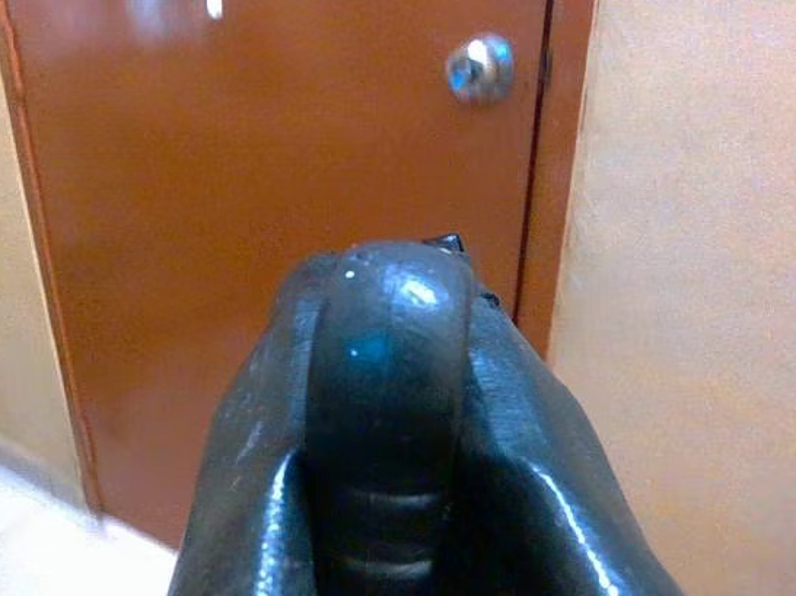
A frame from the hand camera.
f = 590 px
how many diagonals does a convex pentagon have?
A convex pentagon has five diagonals.

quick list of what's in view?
A reddish-brown door with a knob, its frame, pale walls, a bit of white floor, and the black gripper in front.

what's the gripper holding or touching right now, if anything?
Nothing that I can see.

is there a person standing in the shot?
No, nobody in view.

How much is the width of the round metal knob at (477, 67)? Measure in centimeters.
It's about 6.4 cm across.

